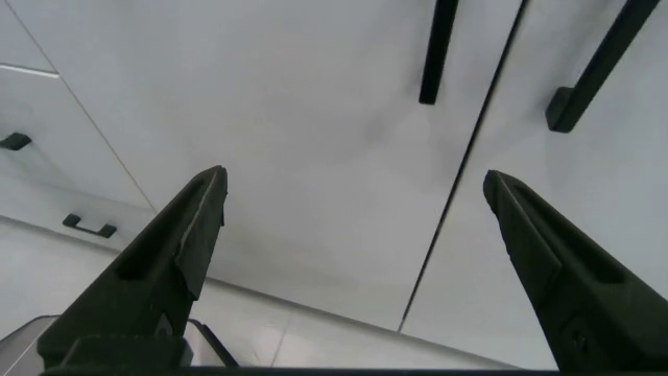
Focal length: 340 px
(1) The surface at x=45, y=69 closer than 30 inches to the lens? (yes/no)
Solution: Yes
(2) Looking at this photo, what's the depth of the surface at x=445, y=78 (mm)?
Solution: Approx. 218 millimetres
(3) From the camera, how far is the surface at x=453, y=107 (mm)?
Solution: Approx. 229 millimetres
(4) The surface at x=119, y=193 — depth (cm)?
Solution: Approx. 51.6 centimetres
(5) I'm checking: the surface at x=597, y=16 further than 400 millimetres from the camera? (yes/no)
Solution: No
